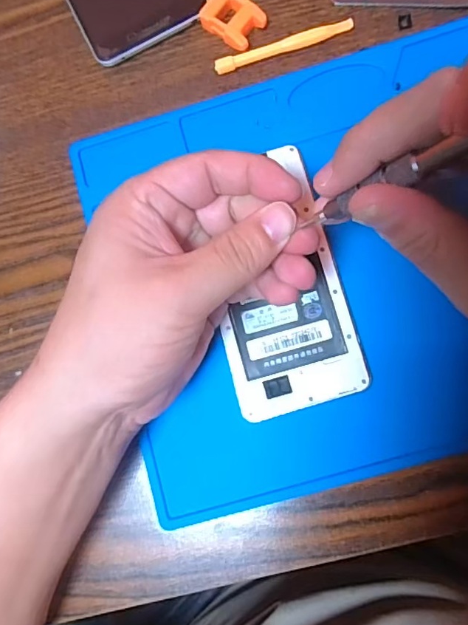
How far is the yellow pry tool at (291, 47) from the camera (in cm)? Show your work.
Opposite edges: (214, 69), (354, 23)
Actual size across the line of sight ~ 8.7 cm
Size in the image = sqrt((354 - 214)**2 + (69 - 23)**2) = 147 px
Focal length ~ 490 px
Depth = focal length * actual size / size in the image = 490 * 8.7 / 147 = 29.0 cm
